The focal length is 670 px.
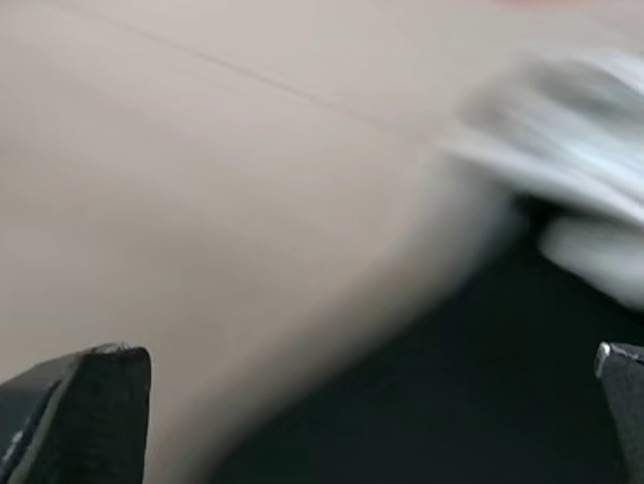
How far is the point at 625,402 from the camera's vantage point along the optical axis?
0.094m

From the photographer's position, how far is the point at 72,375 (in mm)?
72

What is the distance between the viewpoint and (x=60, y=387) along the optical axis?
0.227 feet

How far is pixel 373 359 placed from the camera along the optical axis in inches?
7.10

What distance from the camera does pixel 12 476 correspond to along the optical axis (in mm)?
58
